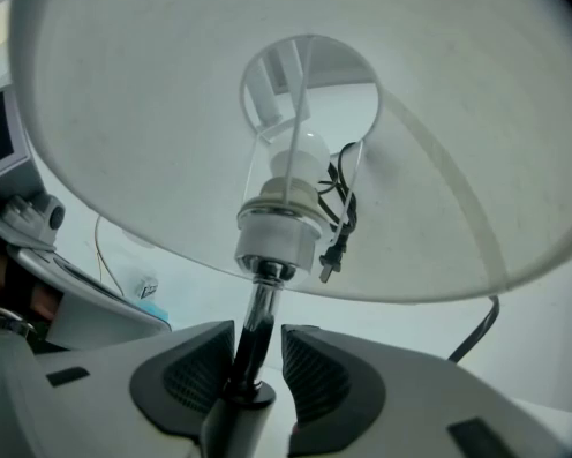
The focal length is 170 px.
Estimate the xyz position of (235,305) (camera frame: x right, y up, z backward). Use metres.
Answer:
(-0.158, -0.247, -0.514)

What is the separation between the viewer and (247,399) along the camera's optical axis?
0.241 ft

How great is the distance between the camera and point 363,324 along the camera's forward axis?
419 millimetres

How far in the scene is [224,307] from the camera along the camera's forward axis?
0.521 m

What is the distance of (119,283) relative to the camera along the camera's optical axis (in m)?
0.440

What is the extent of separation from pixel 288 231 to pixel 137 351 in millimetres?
91

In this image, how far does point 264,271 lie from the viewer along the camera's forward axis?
93mm

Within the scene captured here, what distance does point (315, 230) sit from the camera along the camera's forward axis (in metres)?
0.103

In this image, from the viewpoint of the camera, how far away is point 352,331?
417 mm

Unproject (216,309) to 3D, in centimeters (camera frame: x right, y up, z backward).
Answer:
(-23.3, -27.7, -52.5)

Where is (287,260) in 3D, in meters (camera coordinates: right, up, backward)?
(0.001, -0.017, -0.093)

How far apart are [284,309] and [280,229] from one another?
44.9 centimetres

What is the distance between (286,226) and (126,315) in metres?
0.109

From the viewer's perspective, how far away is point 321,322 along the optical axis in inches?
17.49

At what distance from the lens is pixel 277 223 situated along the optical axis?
96 millimetres
